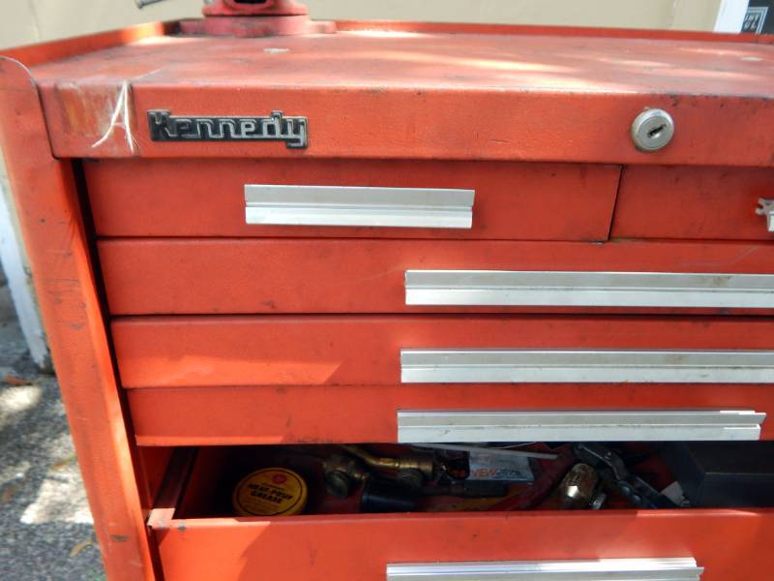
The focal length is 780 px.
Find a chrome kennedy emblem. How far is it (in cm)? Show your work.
Position in the image: (229, 129)
Opposite edges: (148, 123), (307, 131)
Size in pixels = √((307 - 148)² + (131 - 123)²) = 159 px
Physical size ≈ 8.2 cm
Depth = focal length · physical size / size in pixels = 780 · 8.2 / 159 = 40.2 cm
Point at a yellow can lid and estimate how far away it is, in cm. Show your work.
Position in the image: (270, 493)
Opposite edges: (231, 498), (306, 489)
Size in pixels = √((306 - 231)² + (498 - 489)²) = 76 px
Physical size ≈ 5.8 cm
Depth = focal length · physical size / size in pixels = 780 · 5.8 / 76 = 59.5 cm
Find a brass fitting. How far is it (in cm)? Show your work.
Position in the image: (396, 463)
Opposite edges: (342, 446), (433, 468)
Size in pixels = √((433 - 342)² + (468 - 446)²) = 94 px
Physical size ≈ 7.4 cm
Depth = focal length · physical size / size in pixels = 780 · 7.4 / 94 = 61.4 cm
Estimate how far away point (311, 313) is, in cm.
46.2
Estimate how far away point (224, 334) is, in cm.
46.0
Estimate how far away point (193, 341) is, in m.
0.46
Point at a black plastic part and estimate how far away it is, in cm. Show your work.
Position in the image: (386, 498)
Opposite edges: (362, 495), (416, 501)
Size in pixels = √((416 - 362)² + (501 - 495)²) = 54 px
Physical size ≈ 4.0 cm
Depth = focal length · physical size / size in pixels = 780 · 4.0 / 54 = 57.8 cm
